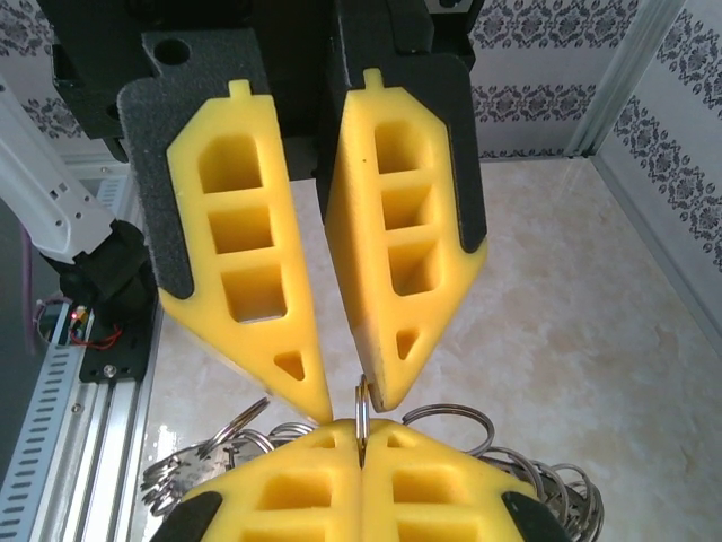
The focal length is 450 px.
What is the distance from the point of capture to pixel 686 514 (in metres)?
0.453

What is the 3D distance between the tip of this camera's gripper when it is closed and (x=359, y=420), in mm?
10

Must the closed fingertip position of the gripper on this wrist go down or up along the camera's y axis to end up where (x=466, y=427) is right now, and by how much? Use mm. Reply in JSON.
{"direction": "down", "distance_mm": 135}

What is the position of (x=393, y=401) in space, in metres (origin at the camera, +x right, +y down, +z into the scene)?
(0.006, 0.025, 0.088)

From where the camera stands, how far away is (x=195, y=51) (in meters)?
0.081

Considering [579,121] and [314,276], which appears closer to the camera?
[314,276]

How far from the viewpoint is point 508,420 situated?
19.84 inches

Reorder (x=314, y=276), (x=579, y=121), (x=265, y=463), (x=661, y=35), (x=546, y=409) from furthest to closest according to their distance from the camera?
(x=579, y=121), (x=661, y=35), (x=314, y=276), (x=546, y=409), (x=265, y=463)

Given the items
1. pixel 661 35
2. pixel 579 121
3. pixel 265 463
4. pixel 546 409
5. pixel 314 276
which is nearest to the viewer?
pixel 265 463

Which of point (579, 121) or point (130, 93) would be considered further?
point (579, 121)

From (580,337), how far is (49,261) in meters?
0.619

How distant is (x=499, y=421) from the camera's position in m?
0.503

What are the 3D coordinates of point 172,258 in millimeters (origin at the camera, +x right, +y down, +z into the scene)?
(-33, -3, 77)

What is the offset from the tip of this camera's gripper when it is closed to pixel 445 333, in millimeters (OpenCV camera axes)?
(106, 39, 475)

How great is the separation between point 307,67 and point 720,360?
67.8cm

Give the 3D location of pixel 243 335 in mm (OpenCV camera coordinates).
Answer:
(-21, 11, 80)

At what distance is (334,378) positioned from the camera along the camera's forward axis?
1.720ft

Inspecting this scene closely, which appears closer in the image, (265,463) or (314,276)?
(265,463)

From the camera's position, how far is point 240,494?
6.4cm

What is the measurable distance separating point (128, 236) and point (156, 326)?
0.435ft

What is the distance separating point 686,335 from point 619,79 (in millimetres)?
436

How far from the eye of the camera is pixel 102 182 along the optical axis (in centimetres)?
70.3

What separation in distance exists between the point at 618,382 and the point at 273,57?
0.581m

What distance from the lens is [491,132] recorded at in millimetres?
816

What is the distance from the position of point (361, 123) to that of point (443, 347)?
19.56 inches

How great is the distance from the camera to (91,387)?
503 mm

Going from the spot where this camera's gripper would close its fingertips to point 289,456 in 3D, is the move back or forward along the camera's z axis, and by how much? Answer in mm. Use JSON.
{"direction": "back", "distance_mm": 19}
